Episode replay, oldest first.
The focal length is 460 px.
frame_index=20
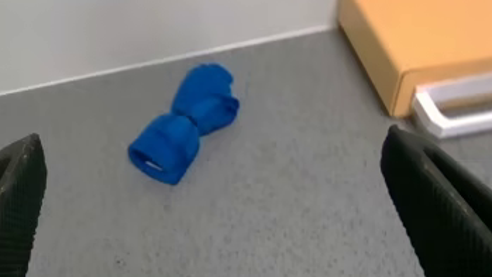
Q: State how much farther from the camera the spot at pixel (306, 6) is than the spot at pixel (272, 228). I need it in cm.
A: The gap is 20.0 centimeters.
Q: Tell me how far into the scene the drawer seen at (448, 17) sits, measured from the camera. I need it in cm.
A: The camera is 60.8 centimeters from the drawer seen at (448, 17).
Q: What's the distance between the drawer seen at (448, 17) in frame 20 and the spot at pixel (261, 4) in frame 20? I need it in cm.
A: Close to 24.0 centimeters.
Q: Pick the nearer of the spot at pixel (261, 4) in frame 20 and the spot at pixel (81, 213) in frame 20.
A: The spot at pixel (81, 213) in frame 20 is nearer the lens.
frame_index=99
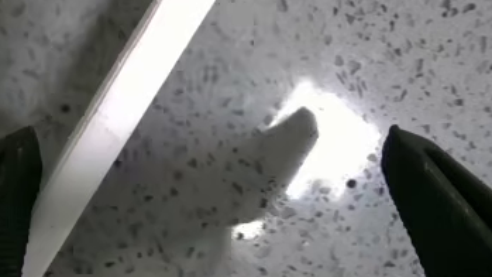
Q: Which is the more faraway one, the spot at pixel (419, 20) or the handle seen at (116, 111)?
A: It's the spot at pixel (419, 20).
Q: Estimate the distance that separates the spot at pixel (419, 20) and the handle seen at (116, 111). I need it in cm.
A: Approximately 10.7 centimeters.
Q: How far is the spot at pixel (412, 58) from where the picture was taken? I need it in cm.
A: About 16.1 centimeters.
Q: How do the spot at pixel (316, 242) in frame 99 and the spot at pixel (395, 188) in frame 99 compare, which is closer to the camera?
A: The spot at pixel (395, 188) in frame 99, I think.
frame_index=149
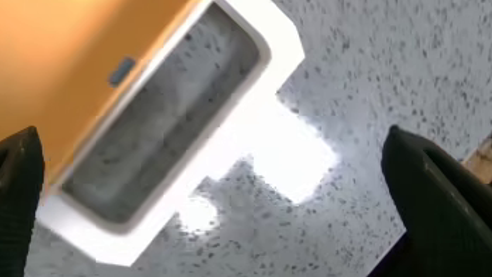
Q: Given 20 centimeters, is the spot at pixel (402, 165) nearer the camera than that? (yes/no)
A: Yes.
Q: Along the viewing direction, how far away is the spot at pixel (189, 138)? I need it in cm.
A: The spot at pixel (189, 138) sits about 24.7 centimeters away.
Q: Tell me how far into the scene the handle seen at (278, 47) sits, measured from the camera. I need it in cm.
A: Looks like 22.1 centimeters.
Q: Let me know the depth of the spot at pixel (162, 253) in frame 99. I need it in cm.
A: About 14.9 centimeters.
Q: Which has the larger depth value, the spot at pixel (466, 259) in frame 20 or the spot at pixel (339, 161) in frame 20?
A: The spot at pixel (339, 161) in frame 20 is further away.
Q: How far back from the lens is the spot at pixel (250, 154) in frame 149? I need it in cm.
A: It's about 25.9 centimeters away.
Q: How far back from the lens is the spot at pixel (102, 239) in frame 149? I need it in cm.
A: 20.8 centimeters from the camera.
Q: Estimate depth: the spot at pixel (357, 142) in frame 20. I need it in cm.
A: Its depth is about 57.7 centimeters.
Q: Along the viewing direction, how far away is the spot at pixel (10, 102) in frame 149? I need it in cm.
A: I'd estimate 21.7 centimeters.
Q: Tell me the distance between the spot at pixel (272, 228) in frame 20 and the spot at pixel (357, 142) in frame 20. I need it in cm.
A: Approximately 15.8 centimeters.
